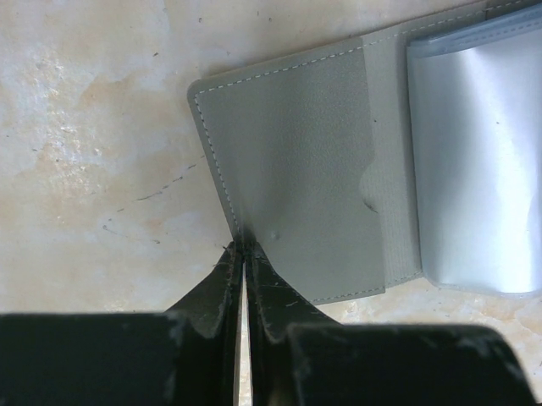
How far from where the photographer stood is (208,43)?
120 millimetres

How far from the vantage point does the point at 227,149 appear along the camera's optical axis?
0.437ft

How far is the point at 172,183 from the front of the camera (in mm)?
138

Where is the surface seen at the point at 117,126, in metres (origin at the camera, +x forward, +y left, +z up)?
(0.127, 0.055, 0.028)

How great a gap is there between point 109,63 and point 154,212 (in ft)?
0.186

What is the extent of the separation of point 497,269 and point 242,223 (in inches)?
3.79

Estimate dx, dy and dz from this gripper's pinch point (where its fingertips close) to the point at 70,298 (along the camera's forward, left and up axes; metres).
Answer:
(0.005, 0.077, -0.023)

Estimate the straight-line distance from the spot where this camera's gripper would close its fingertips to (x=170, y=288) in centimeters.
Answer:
3.9

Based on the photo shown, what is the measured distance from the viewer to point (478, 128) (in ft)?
0.398

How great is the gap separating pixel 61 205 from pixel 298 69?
103 millimetres

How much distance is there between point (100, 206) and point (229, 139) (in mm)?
58

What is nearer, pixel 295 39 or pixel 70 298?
pixel 295 39

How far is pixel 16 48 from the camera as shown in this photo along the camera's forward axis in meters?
0.113

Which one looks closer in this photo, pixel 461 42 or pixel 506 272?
pixel 461 42

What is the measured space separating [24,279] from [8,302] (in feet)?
0.051

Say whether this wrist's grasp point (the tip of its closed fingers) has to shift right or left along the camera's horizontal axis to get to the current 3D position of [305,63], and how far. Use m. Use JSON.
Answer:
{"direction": "right", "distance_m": 0.022}

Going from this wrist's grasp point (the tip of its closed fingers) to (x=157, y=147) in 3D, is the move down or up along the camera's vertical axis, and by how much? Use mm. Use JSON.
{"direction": "up", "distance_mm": 40}

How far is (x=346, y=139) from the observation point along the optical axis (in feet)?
0.447

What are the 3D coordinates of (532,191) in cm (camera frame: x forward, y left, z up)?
(12.7, -8.7, 0.4)

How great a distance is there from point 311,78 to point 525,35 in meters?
0.063

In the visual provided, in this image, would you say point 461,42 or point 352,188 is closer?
point 461,42

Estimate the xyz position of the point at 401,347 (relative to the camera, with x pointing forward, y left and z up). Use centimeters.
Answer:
(3.2, -1.1, -1.2)

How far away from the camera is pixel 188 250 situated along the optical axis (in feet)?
0.496

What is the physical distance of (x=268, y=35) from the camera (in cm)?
12.2

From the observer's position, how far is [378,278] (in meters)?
0.164
